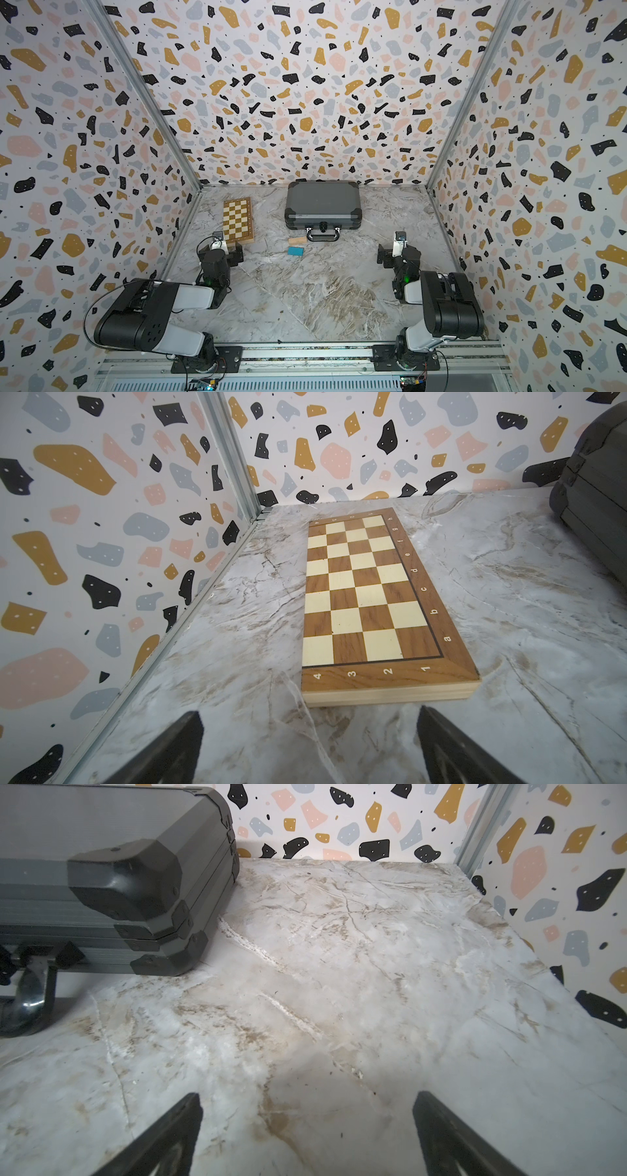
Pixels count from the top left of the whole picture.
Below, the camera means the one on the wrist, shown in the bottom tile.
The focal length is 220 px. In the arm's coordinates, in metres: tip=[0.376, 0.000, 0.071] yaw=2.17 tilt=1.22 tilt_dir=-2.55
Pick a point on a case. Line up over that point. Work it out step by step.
Case: at (101, 852)
Where the gripper would land: (307, 1134)
Gap right in the picture ≈ -0.145 m
Gap up in the picture ≈ 0.134 m
Picture right, in the arm's axes = (cos(yaw), sin(yaw)) = (cos(2.17), sin(2.17)) = (-0.564, 0.826)
Picture up, in the arm's axes = (-sin(yaw), cos(yaw)) = (-0.826, -0.564)
Move = gap right × picture right + gap up × picture up = -0.145 × (-0.564, 0.826) + 0.134 × (-0.826, -0.564) = (-0.029, -0.195) m
Target = tip + move = (0.376, 0.000) + (-0.029, -0.195) = (0.347, -0.195) m
Distance to move = √((-0.029)² + (-0.195)²) = 0.197 m
Lined up before moving (within 0.02 m)? 0.197 ≥ 0.02, so no
